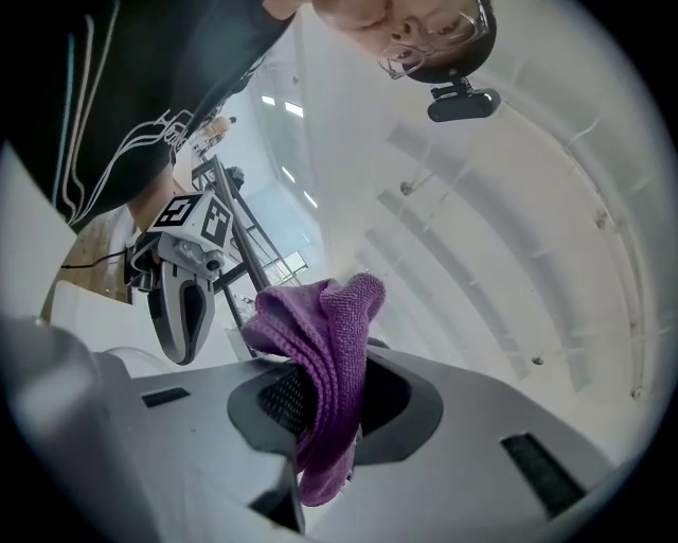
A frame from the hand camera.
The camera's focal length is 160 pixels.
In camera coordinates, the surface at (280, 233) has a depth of 646.0 cm.
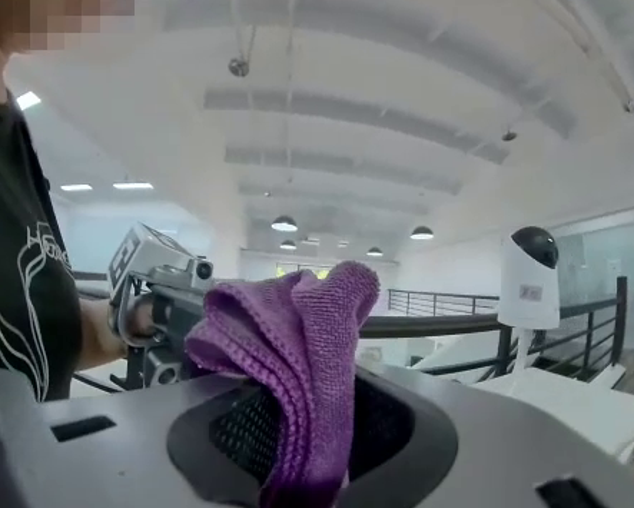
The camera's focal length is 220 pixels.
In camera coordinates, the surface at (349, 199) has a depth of 610.1 cm.
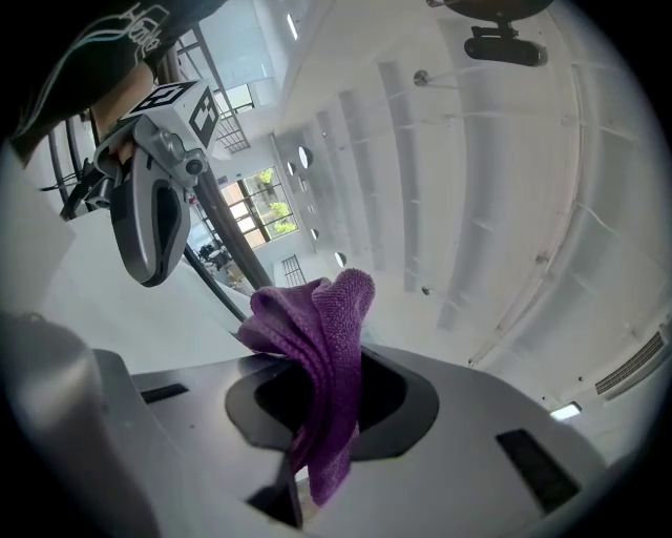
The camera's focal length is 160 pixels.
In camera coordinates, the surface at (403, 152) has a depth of 277.7 cm.
